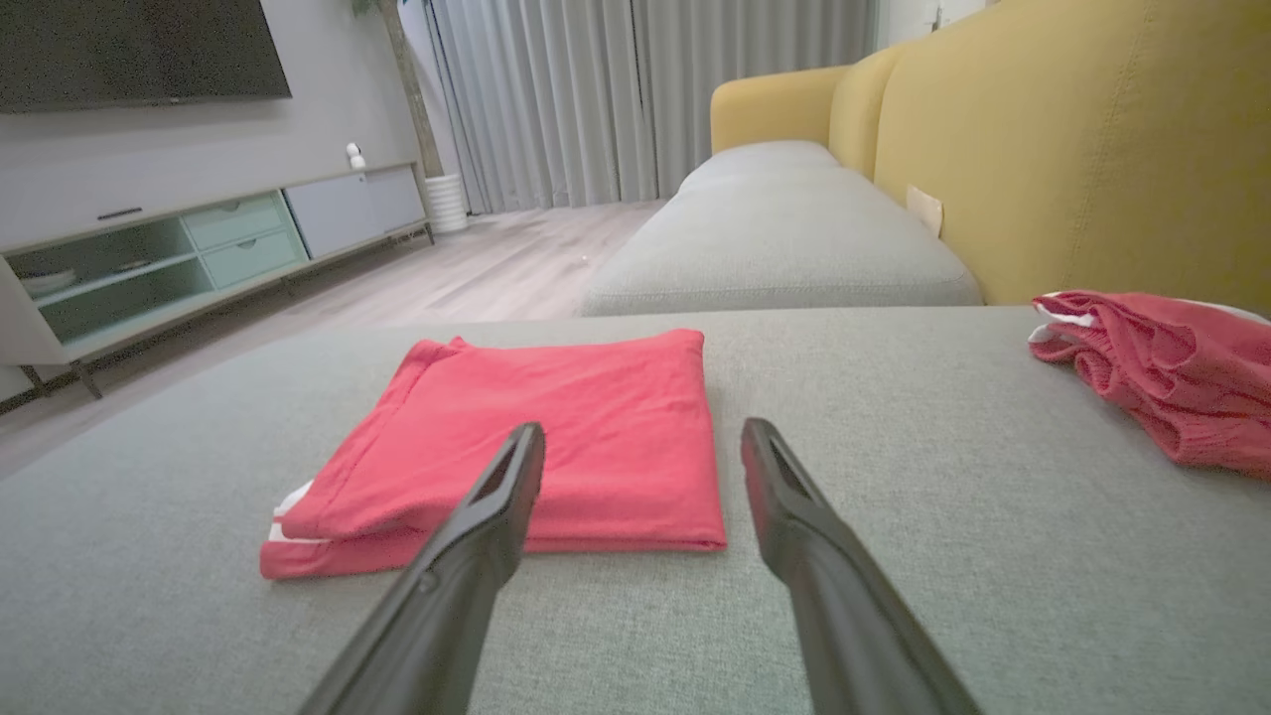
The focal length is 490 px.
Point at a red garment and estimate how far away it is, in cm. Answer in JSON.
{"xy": [1172, 356], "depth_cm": 21.8}
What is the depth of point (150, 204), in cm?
191.8
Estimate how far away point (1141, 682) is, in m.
0.15
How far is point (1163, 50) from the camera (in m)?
0.40
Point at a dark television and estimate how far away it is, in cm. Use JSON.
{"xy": [143, 63], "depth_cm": 175.4}
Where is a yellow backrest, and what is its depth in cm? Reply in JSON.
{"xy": [1074, 120], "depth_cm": 47.0}
